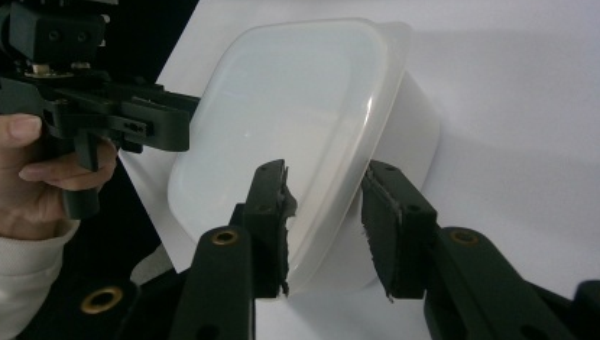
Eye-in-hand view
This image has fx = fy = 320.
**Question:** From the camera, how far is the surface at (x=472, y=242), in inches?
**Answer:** about 2.7 inches

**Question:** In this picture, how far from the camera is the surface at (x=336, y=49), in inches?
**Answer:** about 4.8 inches

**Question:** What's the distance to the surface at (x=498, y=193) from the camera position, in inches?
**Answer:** about 5.0 inches

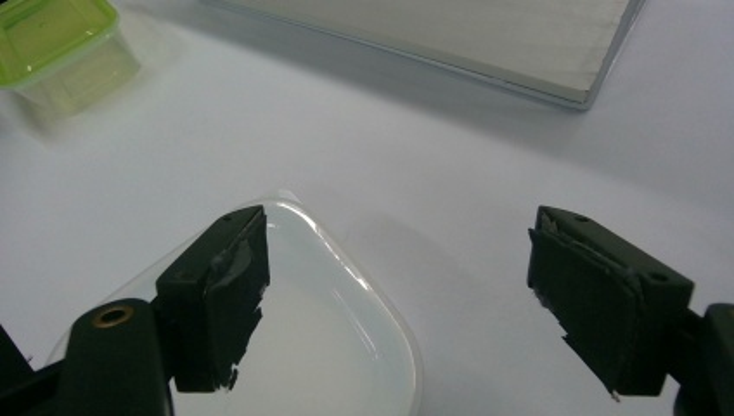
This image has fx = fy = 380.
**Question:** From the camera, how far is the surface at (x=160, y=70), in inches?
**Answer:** about 13.6 inches

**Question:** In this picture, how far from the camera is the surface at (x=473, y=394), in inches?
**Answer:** about 6.8 inches

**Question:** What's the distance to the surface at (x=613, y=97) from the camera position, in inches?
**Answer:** about 9.4 inches

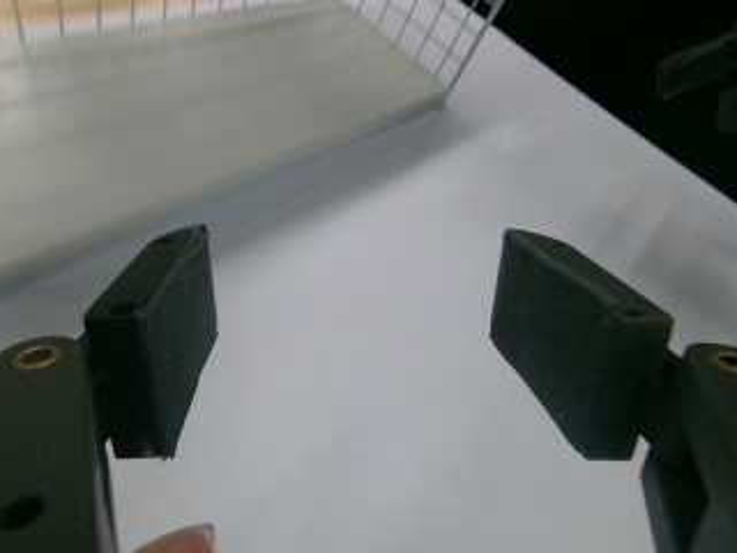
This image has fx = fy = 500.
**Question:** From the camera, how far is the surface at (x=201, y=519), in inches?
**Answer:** about 7.6 inches

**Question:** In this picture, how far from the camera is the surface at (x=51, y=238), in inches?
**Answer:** about 8.9 inches

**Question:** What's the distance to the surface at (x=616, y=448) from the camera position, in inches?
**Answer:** about 3.4 inches

